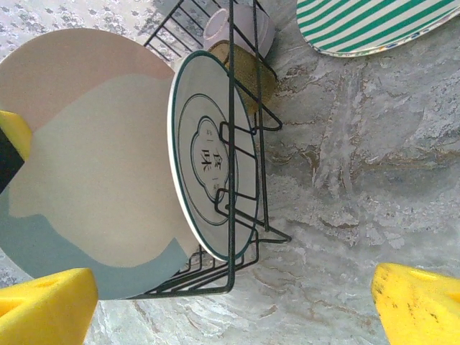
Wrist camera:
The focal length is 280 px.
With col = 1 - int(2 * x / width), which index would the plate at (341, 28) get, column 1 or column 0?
column 0
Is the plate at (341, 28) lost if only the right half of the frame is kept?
no
